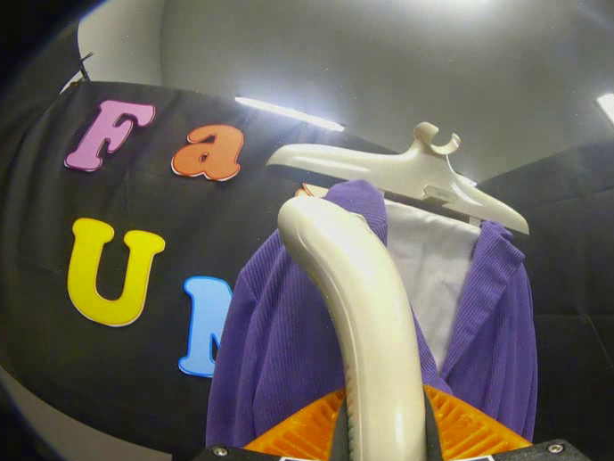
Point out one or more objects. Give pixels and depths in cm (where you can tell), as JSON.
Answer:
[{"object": "purple ribbed cardigan", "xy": [279, 348], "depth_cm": 21.2}, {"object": "white hanger", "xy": [404, 171]}, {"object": "cream plastic steamer handle", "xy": [359, 330], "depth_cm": 10.8}]

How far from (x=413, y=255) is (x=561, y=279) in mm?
631

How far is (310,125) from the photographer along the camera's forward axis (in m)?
1.037

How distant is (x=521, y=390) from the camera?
0.232 m

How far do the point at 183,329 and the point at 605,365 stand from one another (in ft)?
3.472

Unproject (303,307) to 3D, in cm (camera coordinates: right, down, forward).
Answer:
(-0.5, 6.8, 22.3)

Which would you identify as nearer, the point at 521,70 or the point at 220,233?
the point at 220,233

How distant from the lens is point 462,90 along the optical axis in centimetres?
183.7

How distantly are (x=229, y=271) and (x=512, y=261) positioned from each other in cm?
67.8

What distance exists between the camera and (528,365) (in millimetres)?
246

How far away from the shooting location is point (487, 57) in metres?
1.420

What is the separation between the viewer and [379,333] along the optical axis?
10.6 centimetres

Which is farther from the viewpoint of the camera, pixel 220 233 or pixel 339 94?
pixel 339 94

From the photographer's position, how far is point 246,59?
1.833 m

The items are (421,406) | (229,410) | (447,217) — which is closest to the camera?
(421,406)

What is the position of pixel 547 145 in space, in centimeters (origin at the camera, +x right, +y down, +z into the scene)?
(219.0, -104.6, 199.3)

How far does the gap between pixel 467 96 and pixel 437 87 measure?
27.0cm

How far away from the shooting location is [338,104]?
7.618ft
